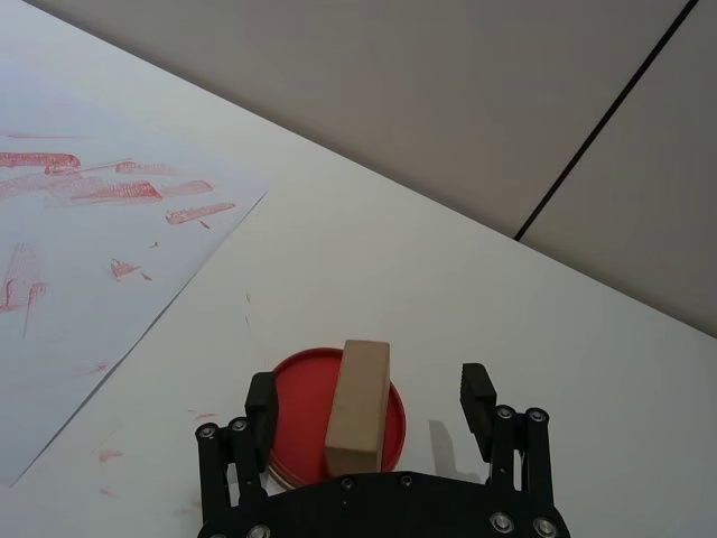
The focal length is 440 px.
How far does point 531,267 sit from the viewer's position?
1.091 feet

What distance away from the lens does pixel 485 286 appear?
1.002 ft

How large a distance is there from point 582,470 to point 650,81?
8.87 inches

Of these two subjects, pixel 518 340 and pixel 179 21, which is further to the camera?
pixel 179 21

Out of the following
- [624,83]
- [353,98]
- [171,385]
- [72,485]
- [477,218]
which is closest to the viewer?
[72,485]

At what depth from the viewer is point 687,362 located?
0.320m

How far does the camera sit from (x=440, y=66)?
0.293 metres

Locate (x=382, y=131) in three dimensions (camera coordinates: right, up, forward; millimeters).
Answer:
(20, 106, 340)

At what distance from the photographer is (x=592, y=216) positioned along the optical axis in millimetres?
326

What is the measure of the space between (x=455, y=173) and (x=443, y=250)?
69 millimetres

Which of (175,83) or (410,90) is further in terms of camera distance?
(175,83)

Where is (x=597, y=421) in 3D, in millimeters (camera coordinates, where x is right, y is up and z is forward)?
(144, -91, 261)

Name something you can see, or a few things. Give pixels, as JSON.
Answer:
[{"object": "stamp", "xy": [359, 407]}]

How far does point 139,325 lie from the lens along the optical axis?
0.680 feet

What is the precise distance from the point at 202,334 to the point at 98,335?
0.147ft

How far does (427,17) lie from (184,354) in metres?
0.245

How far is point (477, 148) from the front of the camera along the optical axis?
0.322 m

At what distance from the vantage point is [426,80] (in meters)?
0.302
